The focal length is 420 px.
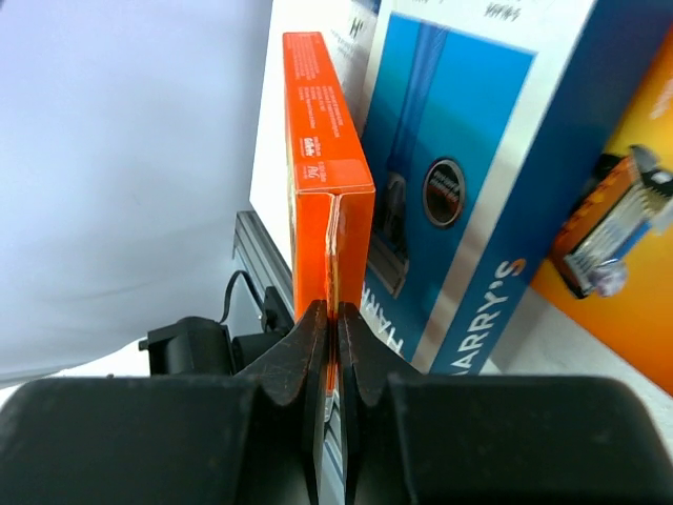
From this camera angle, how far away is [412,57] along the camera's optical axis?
172mm

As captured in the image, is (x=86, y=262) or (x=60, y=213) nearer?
(x=60, y=213)

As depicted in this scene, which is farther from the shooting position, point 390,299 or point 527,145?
point 390,299

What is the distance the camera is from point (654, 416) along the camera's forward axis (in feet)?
0.478

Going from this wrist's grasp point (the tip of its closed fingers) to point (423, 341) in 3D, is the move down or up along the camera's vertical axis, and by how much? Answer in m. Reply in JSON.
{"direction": "down", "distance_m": 0.019}

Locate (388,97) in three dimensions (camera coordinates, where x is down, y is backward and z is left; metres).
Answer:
(-0.070, -0.189, -0.025)

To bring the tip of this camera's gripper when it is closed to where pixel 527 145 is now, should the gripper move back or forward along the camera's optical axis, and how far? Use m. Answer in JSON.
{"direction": "back", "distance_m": 0.025}

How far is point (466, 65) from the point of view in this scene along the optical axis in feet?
0.475

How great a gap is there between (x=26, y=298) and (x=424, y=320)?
26.29 inches

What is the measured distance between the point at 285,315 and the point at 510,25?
1.352 ft

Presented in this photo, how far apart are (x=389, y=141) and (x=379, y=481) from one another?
0.536 ft

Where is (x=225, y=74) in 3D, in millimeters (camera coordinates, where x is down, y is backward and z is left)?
(-244, -568, 150)

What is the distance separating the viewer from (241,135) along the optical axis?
0.621 metres

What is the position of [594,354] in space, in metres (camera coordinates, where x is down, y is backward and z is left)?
(0.037, -0.147, -0.094)

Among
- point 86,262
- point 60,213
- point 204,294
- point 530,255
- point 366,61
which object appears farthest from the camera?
point 204,294

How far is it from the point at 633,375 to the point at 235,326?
0.660 meters

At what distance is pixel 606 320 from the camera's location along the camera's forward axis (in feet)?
0.459

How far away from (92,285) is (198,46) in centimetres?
39.6

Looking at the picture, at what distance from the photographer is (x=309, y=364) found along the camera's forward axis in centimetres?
8.8

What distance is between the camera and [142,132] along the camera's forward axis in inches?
22.21

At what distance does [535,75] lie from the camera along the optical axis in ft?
0.394

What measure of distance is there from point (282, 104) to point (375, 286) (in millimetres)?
351

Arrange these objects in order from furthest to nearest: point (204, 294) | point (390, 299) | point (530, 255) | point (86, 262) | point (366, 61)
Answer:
point (204, 294), point (86, 262), point (366, 61), point (390, 299), point (530, 255)

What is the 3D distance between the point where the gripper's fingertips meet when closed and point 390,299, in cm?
5.5

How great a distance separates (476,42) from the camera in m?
0.140

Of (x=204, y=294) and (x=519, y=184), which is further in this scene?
(x=204, y=294)

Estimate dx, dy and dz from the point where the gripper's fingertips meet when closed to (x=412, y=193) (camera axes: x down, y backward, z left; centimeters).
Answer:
(-4.3, -2.7, -3.6)
